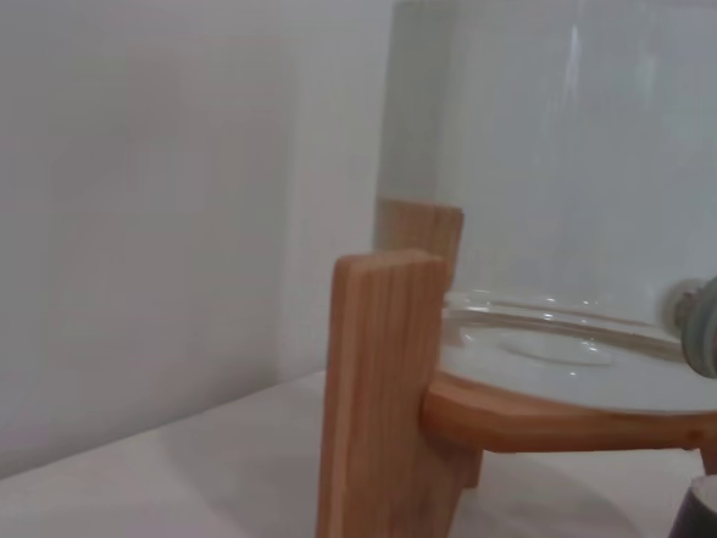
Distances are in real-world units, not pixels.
As the crow flies, the point at [349, 306] to the point at [12, 106] is 21.3 cm.
The distance between the lens and the point at [349, 306] is 20.5 cm.
When the point at [713, 416] and the point at [62, 26] are compared by distance to the camera, the closer is the point at [713, 416].
Along the optical axis, the point at [12, 106] is offset behind the point at [361, 491] by 11.0 cm.
